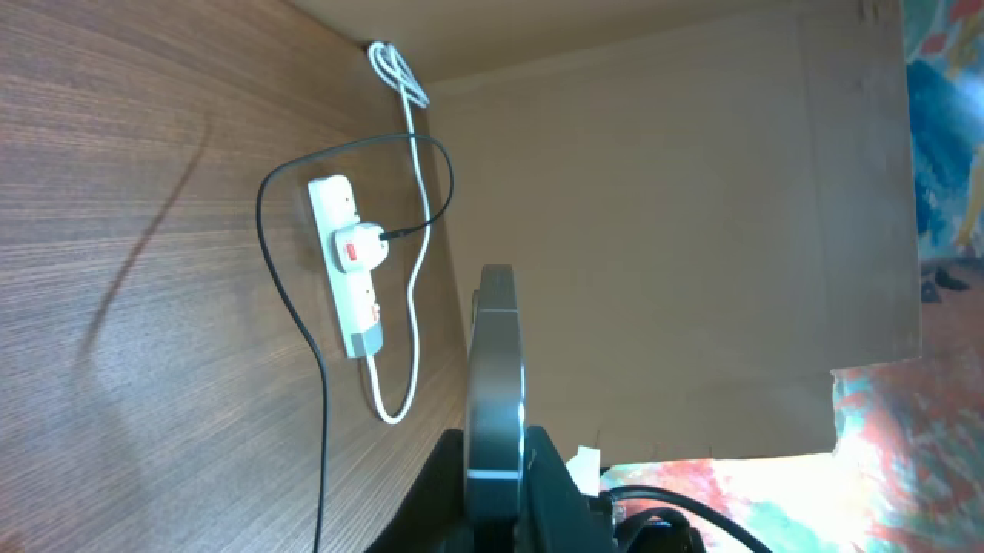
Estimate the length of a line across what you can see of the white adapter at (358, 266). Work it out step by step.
Physical size ≈ 20.1 cm
Edge pixels: (338, 175), (378, 349)
Apparent size = √((378 − 338)² + (349 − 175)²) = 179 px
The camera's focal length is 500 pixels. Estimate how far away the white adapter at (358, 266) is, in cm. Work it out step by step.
Distance from the camera = focal length × physical size / apparent size = 500 × 20.1 / 179 = 56.1 cm
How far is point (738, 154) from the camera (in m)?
0.807
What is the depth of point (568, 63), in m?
0.841
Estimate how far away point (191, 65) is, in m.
0.388
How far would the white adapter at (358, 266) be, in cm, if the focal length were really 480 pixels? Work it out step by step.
Distance from the camera = focal length × physical size / apparent size = 480 × 20.1 / 179 = 53.9 cm
